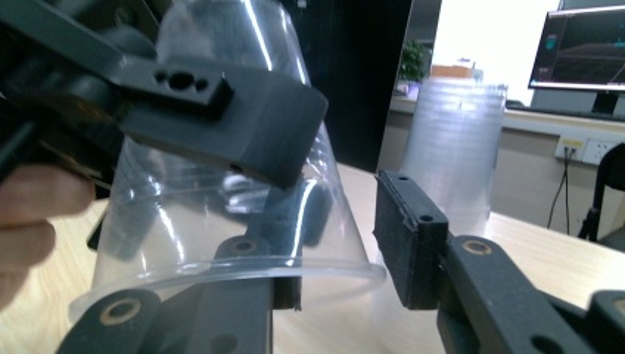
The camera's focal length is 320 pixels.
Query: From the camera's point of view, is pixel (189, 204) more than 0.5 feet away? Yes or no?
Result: no
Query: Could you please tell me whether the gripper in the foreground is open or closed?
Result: The gripper is open.
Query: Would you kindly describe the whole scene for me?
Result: Black mechanical gripper parts fill the foreground over a light wood-look surface, with a clear upside-down plastic cup on the left and part of a hand at the left edge. A stack of translucent cups stands further back. Behind them are a plant, a screen, a wall socket with a cable plugged in, and part of a dark chair.
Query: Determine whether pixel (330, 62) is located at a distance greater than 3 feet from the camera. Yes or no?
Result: yes
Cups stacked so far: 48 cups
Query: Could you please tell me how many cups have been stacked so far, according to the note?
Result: 48 cups
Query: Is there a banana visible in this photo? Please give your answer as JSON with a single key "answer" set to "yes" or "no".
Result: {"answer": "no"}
